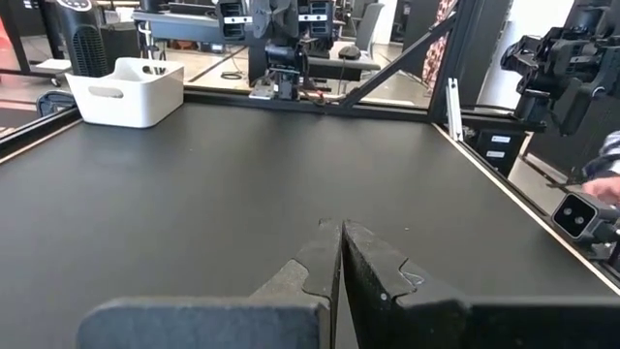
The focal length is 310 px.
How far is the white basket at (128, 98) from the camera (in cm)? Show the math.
True span ≈ 20.0 cm
Edges: (71, 90), (182, 94)
Span in the image = √((182 − 71)² + (94 − 90)²) = 111 px
Distance = focal length × true span / span in the image = 310 × 20.0 / 111 = 55.9 cm
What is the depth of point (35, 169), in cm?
40.2
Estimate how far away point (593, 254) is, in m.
0.352
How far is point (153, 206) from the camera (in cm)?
36.1
